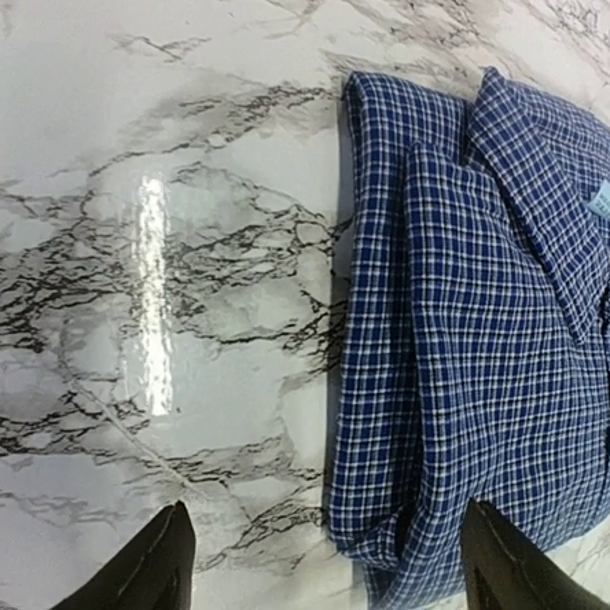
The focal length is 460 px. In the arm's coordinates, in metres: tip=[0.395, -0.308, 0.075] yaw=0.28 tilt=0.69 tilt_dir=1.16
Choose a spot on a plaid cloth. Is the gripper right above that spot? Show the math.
Plaid cloth: pixel (517, 318)
Where the gripper would land: (238, 458)
Error right in the picture ≈ 0.098 m
Error up in the picture ≈ 0.047 m
Picture right, in the arm's axes = (cos(yaw), sin(yaw)) = (cos(0.28), sin(0.28)) = (0.961, 0.276)
Picture up, in the arm's axes = (-sin(yaw), cos(yaw)) = (-0.276, 0.961)
Move = error right · picture right + error up · picture up = 0.098 · (0.961, 0.276) + 0.047 · (-0.276, 0.961) = (0.081, 0.072) m
Goal = tip + move = (0.395, -0.308) + (0.081, 0.072) = (0.476, -0.236) m
Distance to move = √(0.081² + 0.072²) = 0.108 m
Lined up (within 0.02 m)? 0.108 ≥ 0.02, so no
